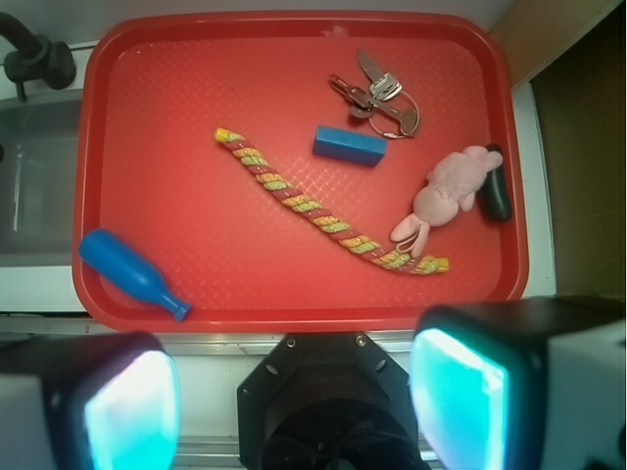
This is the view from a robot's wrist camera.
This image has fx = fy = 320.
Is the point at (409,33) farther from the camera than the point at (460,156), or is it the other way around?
The point at (409,33)
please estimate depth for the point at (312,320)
28.0 cm
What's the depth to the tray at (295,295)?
29.4 cm
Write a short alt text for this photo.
A red tray seen from above, holding a twisted rope, a pink plush toy, a bunch of keys, a blue block and a few other items.
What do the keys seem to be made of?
Metal
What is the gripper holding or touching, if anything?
Nothing
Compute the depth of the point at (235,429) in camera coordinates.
28.4 cm
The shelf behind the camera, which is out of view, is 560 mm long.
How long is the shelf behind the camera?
The shelf behind the camera is 560 mm long.
